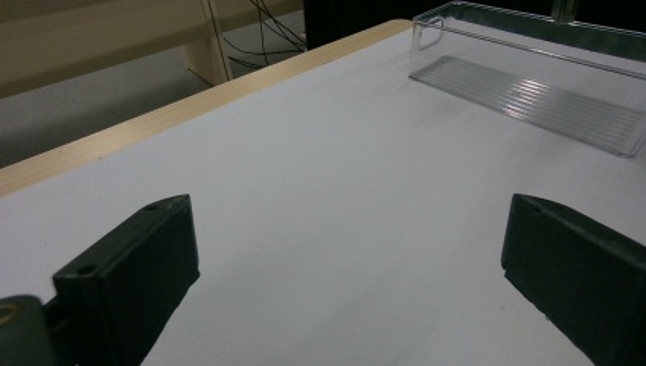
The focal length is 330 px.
Operator: What is the distance between the camera and the surface at (495, 299)?
A: 214 mm B: 99 mm C: 460 mm D: 46 mm
Robot: A: 214 mm
Operator: Give the depth of the surface at (433, 96) relative to the camera.
A: 861 mm B: 400 mm
Robot: B: 400 mm
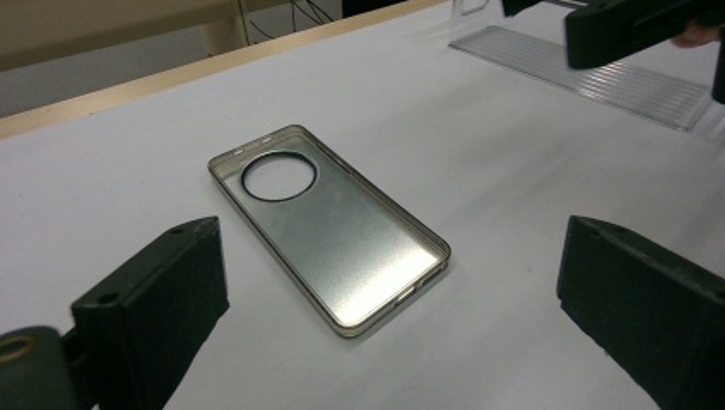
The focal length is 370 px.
Operator: What is the distance between the camera and the surface at (197, 35)?
A: 2260 mm B: 1562 mm
Robot: A: 2260 mm
Operator: Give the depth of the surface at (303, 173) relative to the camera.
A: 273 mm B: 60 mm C: 28 mm D: 128 mm
Robot: A: 273 mm
